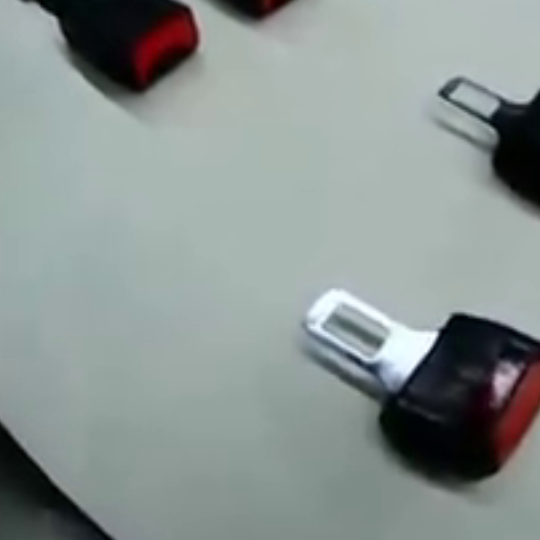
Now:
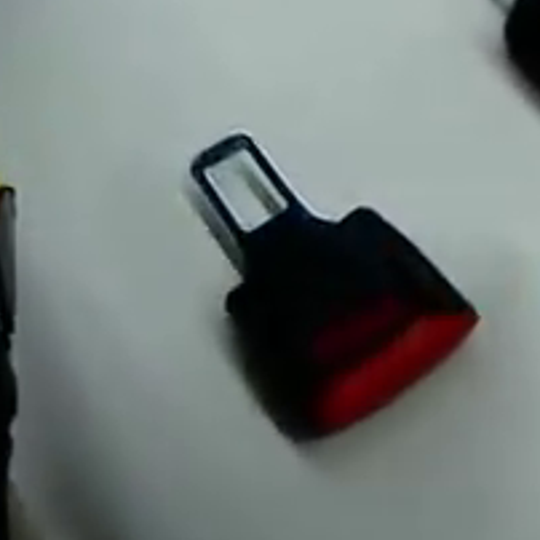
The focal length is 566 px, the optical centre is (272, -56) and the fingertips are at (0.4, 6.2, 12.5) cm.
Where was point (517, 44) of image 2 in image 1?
[504, 172]
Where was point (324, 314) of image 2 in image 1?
[472, 390]
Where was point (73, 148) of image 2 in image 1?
[180, 342]
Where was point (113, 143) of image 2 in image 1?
[215, 332]
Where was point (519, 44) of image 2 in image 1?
[506, 171]
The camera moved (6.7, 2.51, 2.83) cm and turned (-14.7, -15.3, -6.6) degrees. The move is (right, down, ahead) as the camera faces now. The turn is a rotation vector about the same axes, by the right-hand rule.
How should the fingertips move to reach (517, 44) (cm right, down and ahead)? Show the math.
Same point in image 1: (504, 172)
Lens distortion: too large to triangulate
Depth by eye ≈ 17.2 cm
Right of the camera ≈ 8.0 cm
Down from the camera ≈ 3.3 cm
From the fingertips = (right, down, depth) - fingertips = (8.0, 3.3, 17.2) - (0.4, 6.2, 12.5) = (7.6, -2.9, 4.7) cm
Would the fingertips close on that exact spot? no
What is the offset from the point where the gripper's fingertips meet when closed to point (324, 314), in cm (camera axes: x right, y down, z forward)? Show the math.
Same point in image 1: (472, 390)
Lens distortion: too large to triangulate
Depth by eye ≈ 10.4 cm
Right of the camera ≈ 1.1 cm
Down from the camera ≈ 8.1 cm
From the fingertips = (right, down, depth) - fingertips = (1.1, 8.1, 10.4) - (0.4, 6.2, 12.5) = (0.7, 1.9, -2.1) cm
Would the fingertips close on that exact spot? no
